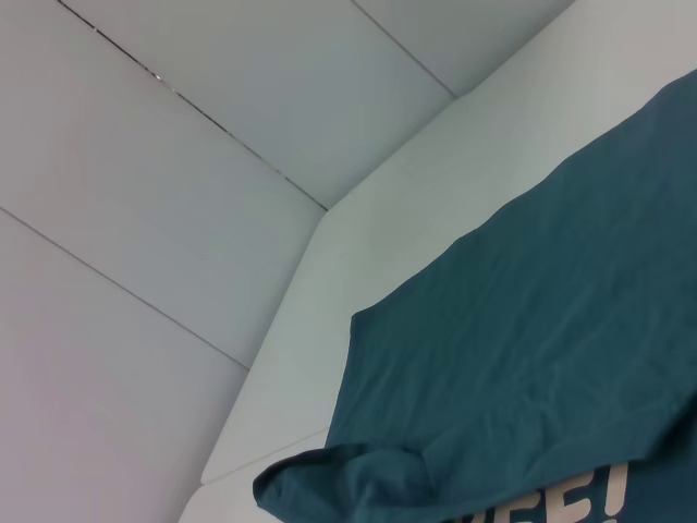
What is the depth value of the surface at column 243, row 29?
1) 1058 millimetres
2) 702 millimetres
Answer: 1)
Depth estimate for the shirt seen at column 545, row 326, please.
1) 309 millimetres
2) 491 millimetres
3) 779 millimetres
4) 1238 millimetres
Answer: 2)
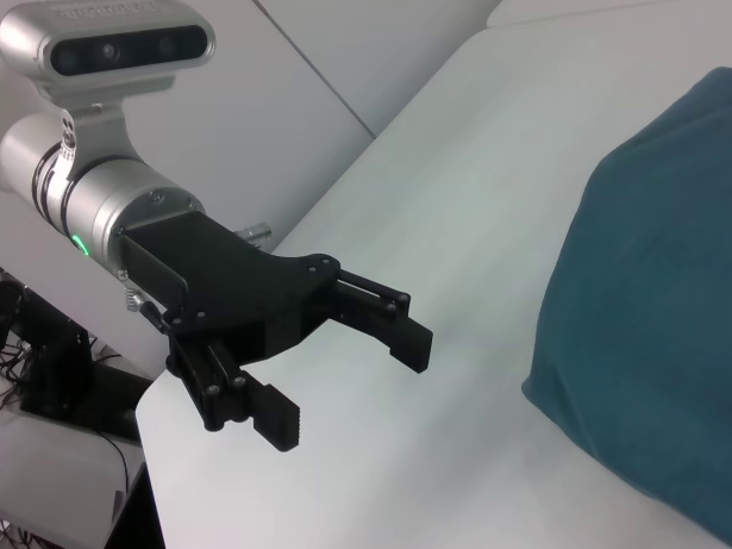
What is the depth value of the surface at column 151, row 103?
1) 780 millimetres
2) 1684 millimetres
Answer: 1)
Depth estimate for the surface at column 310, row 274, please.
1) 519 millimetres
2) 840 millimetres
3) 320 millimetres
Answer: 3)
